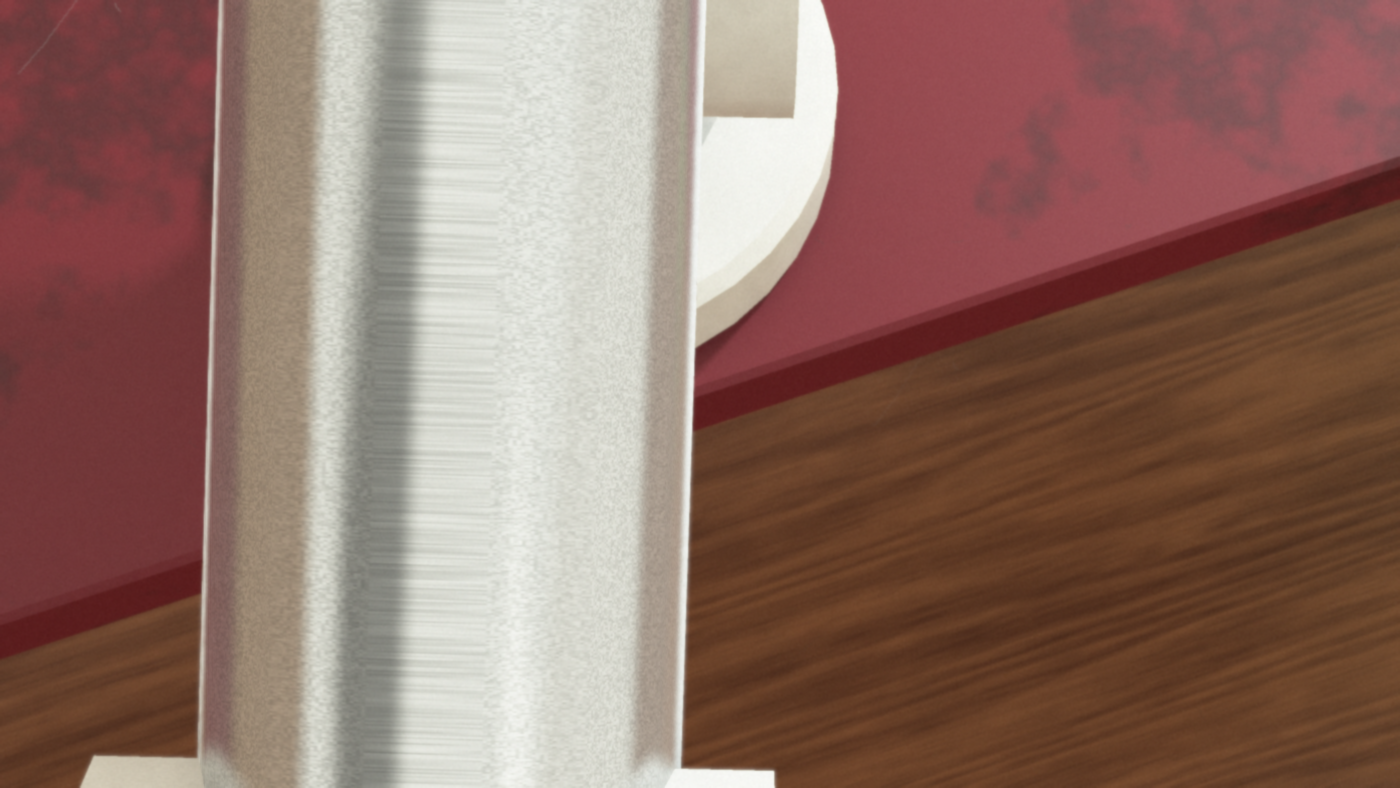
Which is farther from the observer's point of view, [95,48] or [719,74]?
[95,48]

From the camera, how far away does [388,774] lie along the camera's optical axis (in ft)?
1.770

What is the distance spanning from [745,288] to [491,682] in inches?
13.01

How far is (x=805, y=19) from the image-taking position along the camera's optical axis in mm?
869

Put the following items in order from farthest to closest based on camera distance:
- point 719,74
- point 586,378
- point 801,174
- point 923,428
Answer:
point 923,428 > point 801,174 > point 719,74 > point 586,378

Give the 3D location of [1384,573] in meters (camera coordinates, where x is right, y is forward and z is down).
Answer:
(0.335, 1.723, 0.088)

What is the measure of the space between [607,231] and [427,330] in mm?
32

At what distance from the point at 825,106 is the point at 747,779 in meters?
0.322

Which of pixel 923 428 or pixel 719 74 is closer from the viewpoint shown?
pixel 719 74

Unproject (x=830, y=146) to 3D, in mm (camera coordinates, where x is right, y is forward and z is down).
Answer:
(32, 866, -61)

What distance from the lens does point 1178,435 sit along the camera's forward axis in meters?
1.747

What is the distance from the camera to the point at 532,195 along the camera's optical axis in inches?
21.22

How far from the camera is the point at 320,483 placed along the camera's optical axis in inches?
21.34

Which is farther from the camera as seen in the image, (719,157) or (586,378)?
(719,157)

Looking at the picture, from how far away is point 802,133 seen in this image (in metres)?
0.859

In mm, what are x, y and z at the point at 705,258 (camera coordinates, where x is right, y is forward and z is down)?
(1, 848, -33)

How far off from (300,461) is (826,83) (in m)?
0.345

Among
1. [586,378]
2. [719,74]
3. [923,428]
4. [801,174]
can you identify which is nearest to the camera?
[586,378]

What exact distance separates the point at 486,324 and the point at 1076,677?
3.931ft

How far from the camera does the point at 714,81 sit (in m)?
0.742

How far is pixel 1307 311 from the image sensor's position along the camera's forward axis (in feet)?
5.802

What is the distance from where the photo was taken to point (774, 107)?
75.7 cm

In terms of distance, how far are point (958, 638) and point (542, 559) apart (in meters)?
1.184
